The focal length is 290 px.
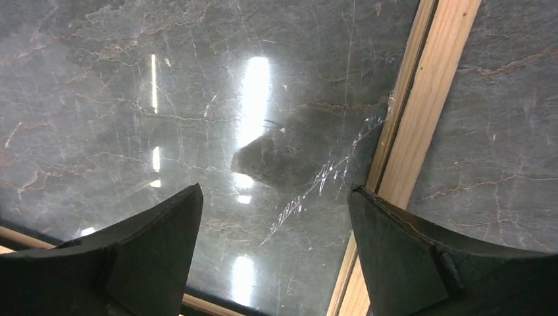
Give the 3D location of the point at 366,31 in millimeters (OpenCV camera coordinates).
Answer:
(43, -61, 137)

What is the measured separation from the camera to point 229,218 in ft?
0.627

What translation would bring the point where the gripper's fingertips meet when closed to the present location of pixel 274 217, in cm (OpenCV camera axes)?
(-0.1, 2.1, 3.2)

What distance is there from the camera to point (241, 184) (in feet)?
0.593

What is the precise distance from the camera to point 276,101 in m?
0.159

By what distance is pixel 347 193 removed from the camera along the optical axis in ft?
0.539

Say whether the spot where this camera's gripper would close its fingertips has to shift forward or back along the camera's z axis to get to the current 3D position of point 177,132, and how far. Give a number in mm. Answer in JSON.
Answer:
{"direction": "forward", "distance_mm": 32}

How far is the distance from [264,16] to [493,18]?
0.104 m

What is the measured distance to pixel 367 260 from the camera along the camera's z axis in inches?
4.70

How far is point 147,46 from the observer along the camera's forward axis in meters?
0.169

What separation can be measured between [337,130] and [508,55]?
0.268 feet

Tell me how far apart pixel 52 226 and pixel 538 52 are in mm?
344

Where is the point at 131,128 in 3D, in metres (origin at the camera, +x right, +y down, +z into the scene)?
(-0.098, -0.020, 0.189)

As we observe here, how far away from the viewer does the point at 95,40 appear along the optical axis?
17.7 cm

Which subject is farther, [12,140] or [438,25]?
[12,140]

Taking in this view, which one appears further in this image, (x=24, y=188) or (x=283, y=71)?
(x=24, y=188)

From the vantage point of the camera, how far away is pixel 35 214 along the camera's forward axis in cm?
24.2

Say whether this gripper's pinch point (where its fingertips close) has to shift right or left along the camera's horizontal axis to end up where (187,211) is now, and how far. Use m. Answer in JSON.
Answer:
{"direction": "left", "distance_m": 0.037}

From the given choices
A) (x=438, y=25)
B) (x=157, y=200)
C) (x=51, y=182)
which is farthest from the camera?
(x=51, y=182)

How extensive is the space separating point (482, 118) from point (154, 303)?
0.160 m

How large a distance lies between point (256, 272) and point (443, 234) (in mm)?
145

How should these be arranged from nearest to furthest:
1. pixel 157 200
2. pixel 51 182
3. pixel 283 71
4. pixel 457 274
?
pixel 457 274 < pixel 283 71 < pixel 157 200 < pixel 51 182

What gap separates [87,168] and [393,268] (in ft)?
0.711

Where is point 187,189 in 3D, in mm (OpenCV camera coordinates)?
(-42, 15, 134)

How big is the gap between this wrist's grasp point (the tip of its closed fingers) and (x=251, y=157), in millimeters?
33

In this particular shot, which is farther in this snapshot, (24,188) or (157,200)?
(24,188)

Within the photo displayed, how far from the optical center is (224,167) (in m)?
0.180
